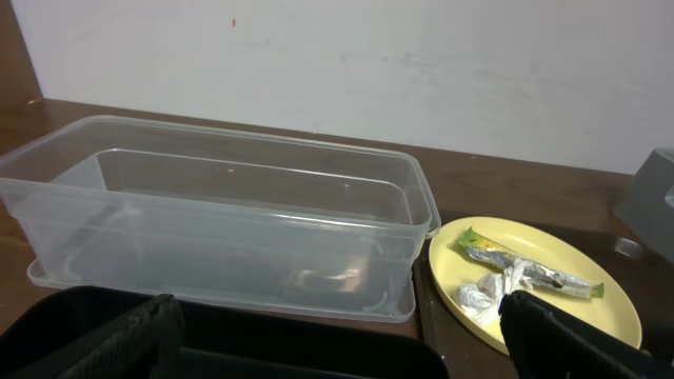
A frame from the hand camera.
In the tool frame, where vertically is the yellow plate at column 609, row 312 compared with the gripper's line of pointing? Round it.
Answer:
Down 17 centimetres.
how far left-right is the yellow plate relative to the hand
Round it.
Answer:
Right 25 centimetres.
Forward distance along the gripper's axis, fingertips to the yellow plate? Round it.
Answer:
16 centimetres.
